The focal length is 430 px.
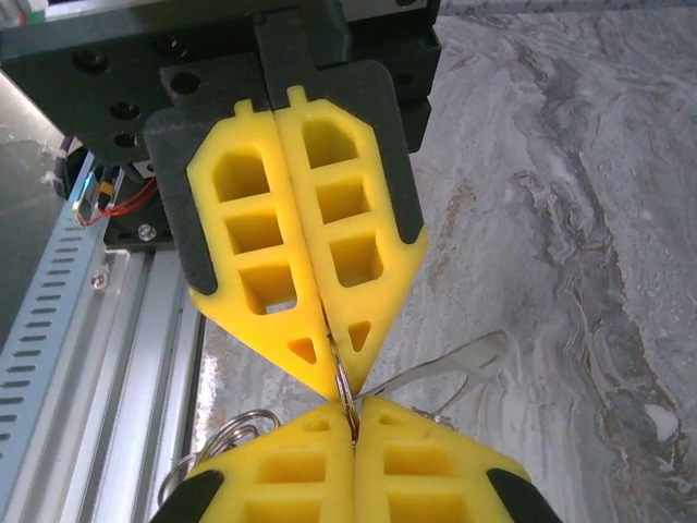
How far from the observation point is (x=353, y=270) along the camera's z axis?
10.0cm

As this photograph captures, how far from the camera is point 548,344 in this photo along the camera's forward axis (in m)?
0.292

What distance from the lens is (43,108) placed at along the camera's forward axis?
0.313 ft

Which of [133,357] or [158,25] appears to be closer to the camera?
[158,25]

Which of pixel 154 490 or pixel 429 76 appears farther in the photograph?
pixel 154 490

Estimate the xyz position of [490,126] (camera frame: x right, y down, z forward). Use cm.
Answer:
(14.2, -13.6, 42.8)

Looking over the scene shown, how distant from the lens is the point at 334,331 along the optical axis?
89mm

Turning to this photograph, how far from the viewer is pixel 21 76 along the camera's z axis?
0.088 metres

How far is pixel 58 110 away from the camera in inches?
3.82

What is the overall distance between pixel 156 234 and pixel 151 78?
0.263 m

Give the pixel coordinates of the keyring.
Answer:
(343, 381)

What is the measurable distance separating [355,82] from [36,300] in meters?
0.329

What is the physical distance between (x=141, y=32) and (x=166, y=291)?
10.21 inches

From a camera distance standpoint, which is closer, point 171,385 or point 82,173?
point 171,385

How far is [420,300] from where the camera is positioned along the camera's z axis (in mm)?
313

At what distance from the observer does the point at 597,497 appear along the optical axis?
0.239 m

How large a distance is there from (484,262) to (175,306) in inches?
9.28

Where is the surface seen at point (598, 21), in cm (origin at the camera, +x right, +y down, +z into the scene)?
(32.7, -31.7, 55.4)
